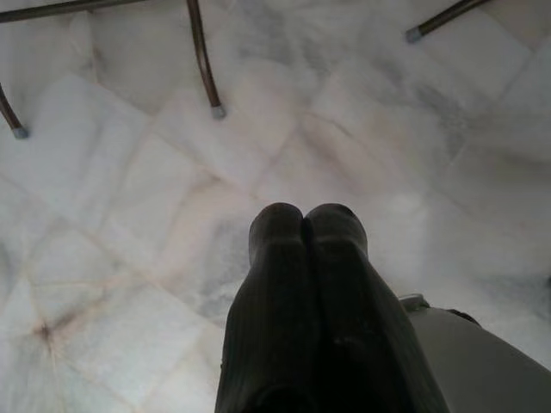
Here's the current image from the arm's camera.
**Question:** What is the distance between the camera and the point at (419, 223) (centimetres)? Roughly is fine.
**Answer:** 60 cm

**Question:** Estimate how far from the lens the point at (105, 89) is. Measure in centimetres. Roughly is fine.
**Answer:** 76 cm

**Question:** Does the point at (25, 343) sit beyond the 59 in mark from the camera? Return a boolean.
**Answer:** false

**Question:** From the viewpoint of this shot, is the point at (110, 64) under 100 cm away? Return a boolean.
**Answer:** true

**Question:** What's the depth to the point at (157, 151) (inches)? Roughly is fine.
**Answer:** 27 in

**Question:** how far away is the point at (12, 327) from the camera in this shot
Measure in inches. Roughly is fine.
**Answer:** 28 in

